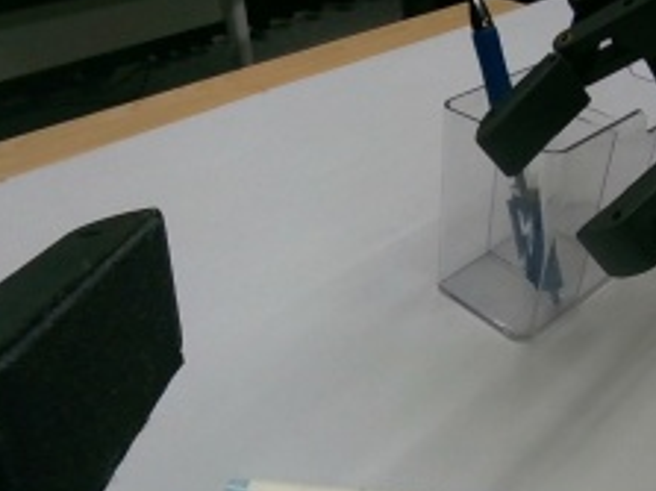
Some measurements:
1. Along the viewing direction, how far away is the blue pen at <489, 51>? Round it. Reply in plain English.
It's about 27 cm away.
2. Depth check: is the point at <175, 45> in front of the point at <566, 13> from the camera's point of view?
no
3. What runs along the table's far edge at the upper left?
It is a light brown, wood-coloured strip.
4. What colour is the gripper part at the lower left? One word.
Black
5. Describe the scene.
A white tabletop with a wooden edge holds a clear, open container with a blue pen standing in it. Black gripper parts reach in from the left and right sides. The background beyond the table is dark.
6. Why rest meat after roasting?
To help it keep its juices
